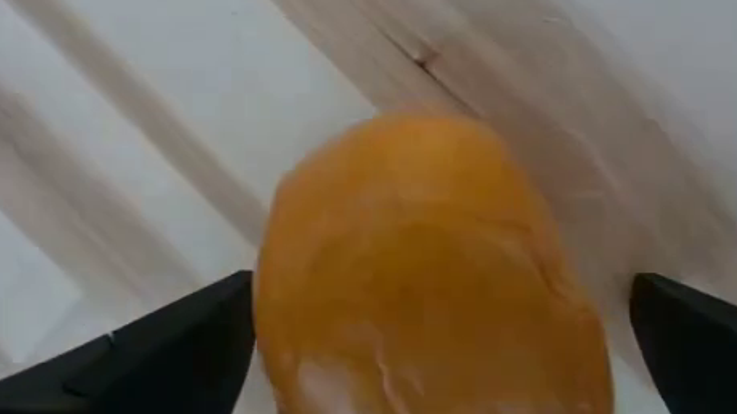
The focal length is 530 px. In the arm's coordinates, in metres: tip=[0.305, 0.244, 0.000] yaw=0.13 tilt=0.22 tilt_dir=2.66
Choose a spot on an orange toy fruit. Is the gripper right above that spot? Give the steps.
Orange toy fruit: pixel (431, 313)
Going straight down, the gripper lands at: (450, 295)
Gap right in the image ≈ 0.000 m
Gap up in the image ≈ 0.010 m, after correcting for the viewing angle (in raw pixels, the point is below the landing spot)
Image right, in the arm's axes = (cos(yaw), sin(yaw)) = (cos(0.13), sin(0.13)) = (0.992, 0.130)
Image up, in the arm's axes = (-sin(yaw), cos(yaw)) = (-0.130, 0.992)
Move = gap right × image right + gap up × image up = 0.000 × (0.992, 0.130) + 0.010 × (-0.130, 0.992) = (-0.001, 0.010) m
Target = tip + move = (0.305, 0.244) + (-0.001, 0.010) = (0.304, 0.254) m
Distance to move = √((-0.001)² + 0.010²) = 0.010 m
Lined up (within 0.02 m)? 0.010 < 0.02, so yes
